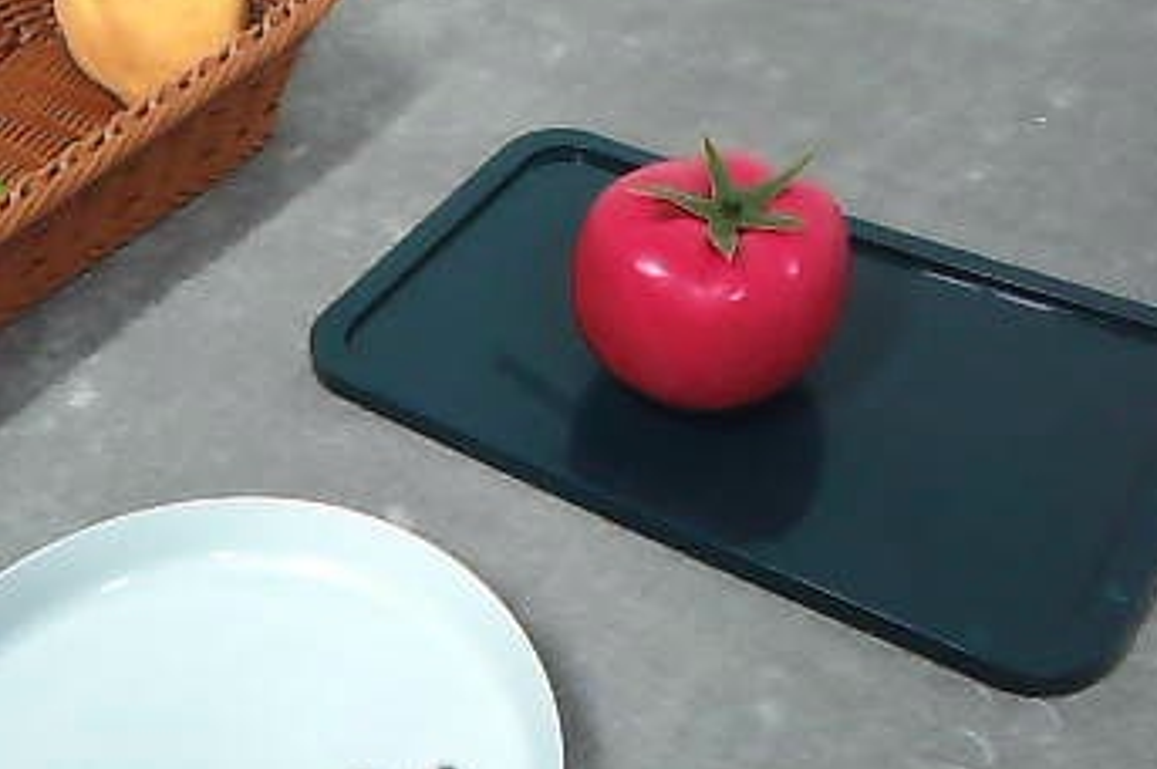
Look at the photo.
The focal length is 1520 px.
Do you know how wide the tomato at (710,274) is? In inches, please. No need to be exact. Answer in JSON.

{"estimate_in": 3}

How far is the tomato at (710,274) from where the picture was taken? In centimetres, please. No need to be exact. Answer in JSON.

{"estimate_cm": 43}

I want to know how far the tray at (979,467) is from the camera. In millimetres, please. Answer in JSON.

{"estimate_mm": 452}

